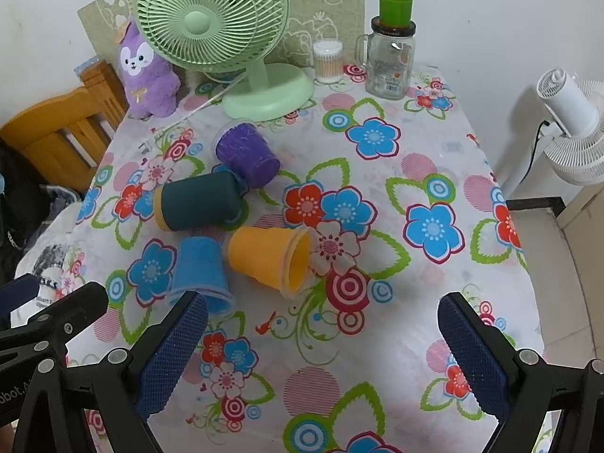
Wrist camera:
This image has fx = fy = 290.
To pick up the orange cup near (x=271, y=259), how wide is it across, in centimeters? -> 6.1
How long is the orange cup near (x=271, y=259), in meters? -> 0.092
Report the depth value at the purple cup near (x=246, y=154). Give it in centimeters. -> 35.8
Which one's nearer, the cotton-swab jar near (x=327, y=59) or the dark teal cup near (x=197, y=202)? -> dark teal cup
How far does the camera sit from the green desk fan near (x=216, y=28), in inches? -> 11.2
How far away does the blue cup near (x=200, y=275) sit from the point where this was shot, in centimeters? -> 26.8
